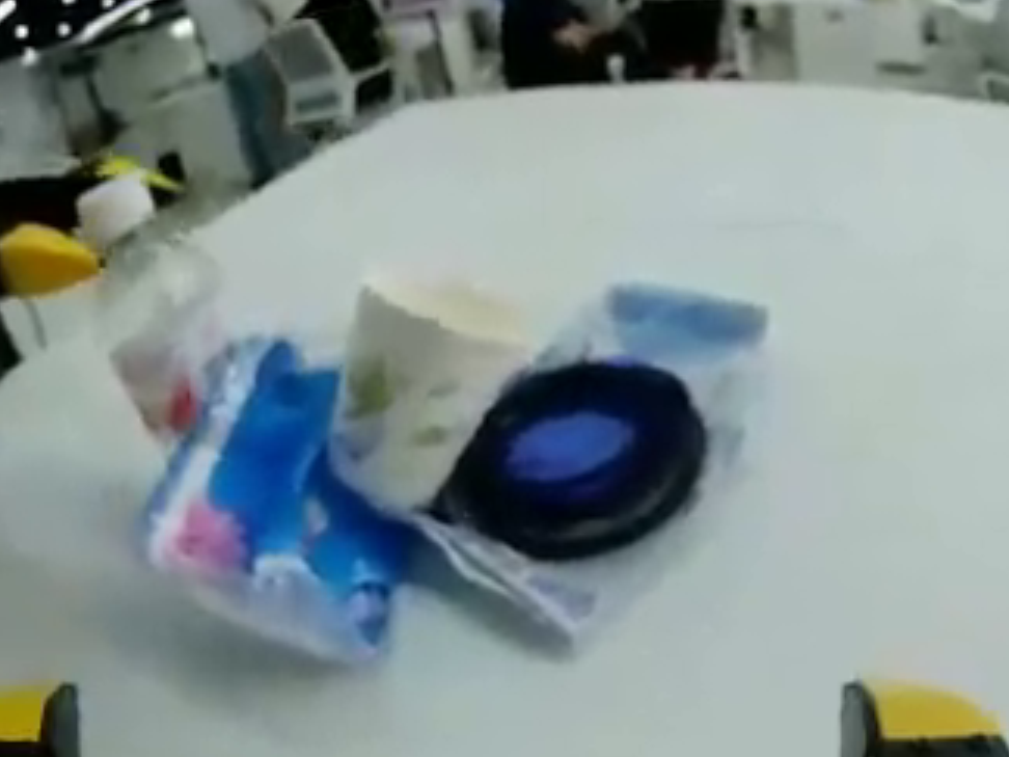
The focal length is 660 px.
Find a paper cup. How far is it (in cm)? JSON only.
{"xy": [428, 390], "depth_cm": 23.9}
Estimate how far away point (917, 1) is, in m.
1.945
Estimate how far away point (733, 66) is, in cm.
222.6
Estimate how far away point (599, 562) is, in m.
0.252
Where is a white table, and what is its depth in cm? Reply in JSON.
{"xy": [1004, 484], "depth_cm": 21.9}
